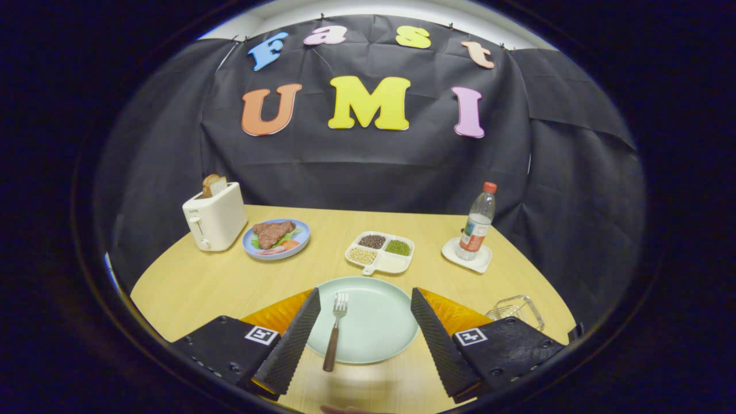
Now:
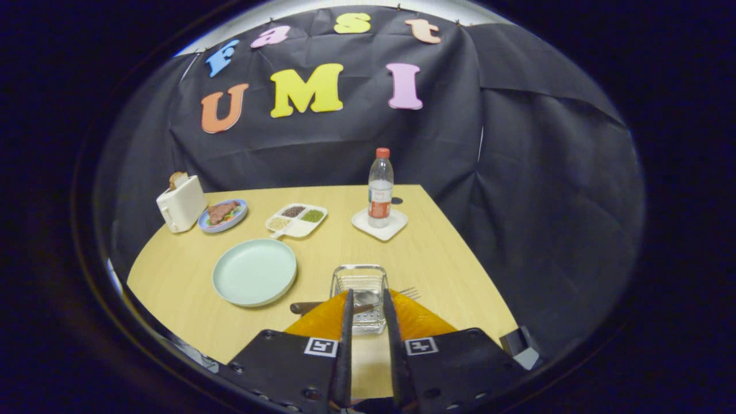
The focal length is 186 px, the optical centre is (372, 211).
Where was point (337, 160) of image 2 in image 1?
[399, 184]
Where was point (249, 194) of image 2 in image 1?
[301, 213]
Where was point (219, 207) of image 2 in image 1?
[271, 227]
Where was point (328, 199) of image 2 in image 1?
[402, 228]
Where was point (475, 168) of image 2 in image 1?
[521, 199]
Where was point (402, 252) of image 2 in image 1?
[497, 283]
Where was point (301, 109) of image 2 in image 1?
[364, 123]
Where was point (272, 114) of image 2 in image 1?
[330, 124]
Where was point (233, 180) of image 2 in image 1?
[276, 193]
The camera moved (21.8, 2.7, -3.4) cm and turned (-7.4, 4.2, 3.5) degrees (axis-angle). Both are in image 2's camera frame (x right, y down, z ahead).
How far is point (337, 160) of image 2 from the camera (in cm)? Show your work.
In image 1: (399, 184)
Lens distortion: too large to triangulate
Depth by eye ≈ 84.9 cm
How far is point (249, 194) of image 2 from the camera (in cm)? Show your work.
In image 1: (301, 213)
Lens distortion: too large to triangulate
Depth by eye ≈ 70.3 cm
